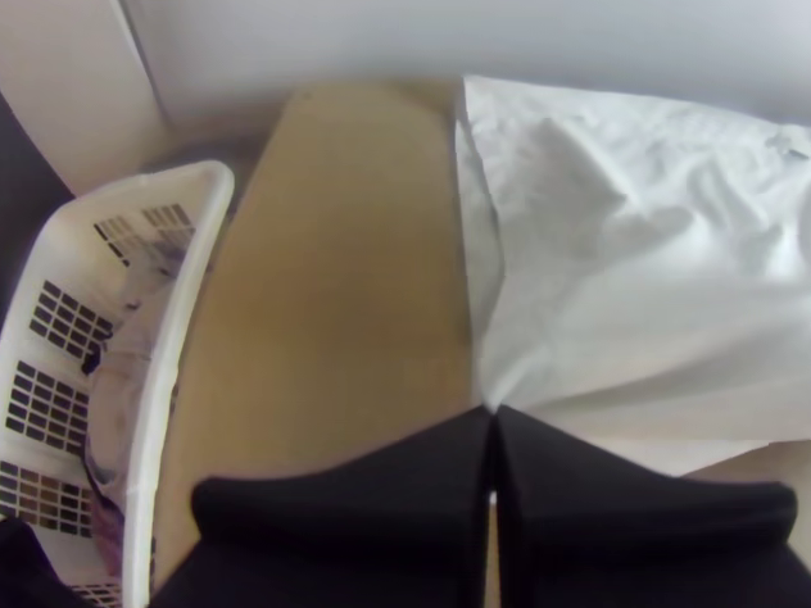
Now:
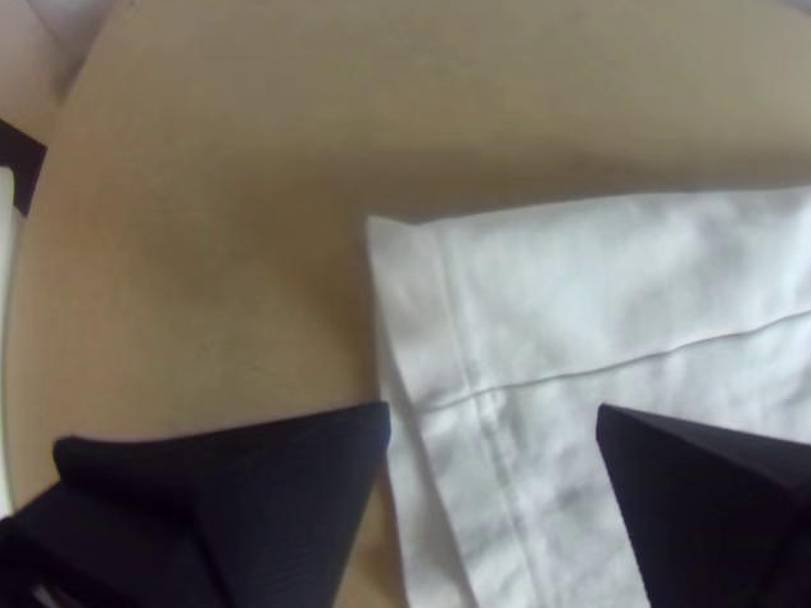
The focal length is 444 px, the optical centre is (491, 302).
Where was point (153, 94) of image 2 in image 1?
[352, 139]
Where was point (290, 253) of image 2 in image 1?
[448, 194]
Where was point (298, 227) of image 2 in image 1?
[451, 186]
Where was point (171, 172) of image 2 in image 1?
[376, 168]
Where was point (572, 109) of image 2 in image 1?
[554, 148]
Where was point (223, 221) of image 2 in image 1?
[413, 185]
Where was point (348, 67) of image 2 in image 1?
[461, 135]
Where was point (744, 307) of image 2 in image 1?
[635, 204]
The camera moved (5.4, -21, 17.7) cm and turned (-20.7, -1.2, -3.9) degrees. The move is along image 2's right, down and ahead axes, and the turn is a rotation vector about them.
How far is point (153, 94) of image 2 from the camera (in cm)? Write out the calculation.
In image 1: (352, 139)
Lens distortion: too large to triangulate
Depth by eye ≈ 15.8 cm
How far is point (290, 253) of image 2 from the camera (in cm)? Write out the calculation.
In image 1: (448, 194)
Lens distortion: too large to triangulate
Depth by eye ≈ 14.9 cm
